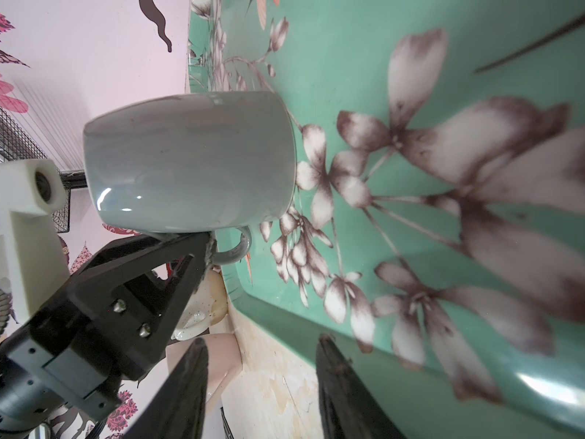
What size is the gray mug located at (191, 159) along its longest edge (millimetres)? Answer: About 108 mm.
